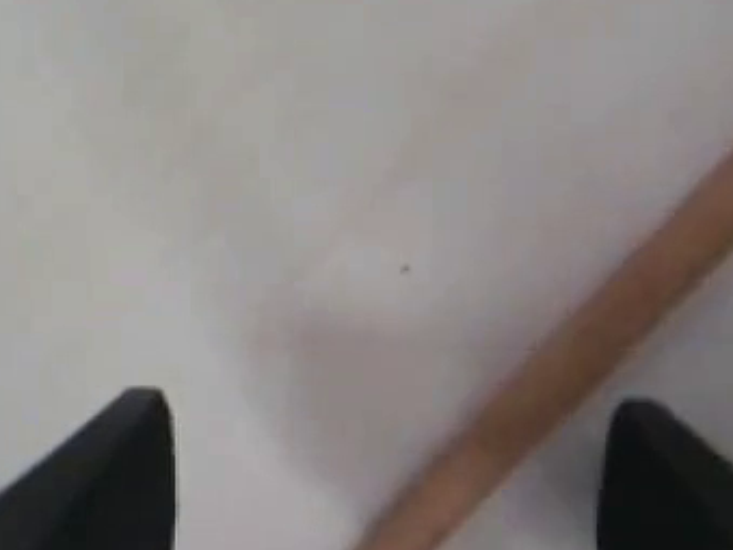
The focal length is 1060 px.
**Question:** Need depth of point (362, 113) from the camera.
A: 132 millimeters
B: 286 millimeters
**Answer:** A

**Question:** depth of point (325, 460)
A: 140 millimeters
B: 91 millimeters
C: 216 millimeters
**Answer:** A

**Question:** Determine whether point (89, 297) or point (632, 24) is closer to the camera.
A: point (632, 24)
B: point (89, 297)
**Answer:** A

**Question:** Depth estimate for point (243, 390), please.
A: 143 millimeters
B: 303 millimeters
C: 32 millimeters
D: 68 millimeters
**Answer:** A

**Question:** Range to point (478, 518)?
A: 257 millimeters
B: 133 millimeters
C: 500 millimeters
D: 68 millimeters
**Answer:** B

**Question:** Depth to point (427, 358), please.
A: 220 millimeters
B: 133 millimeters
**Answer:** B

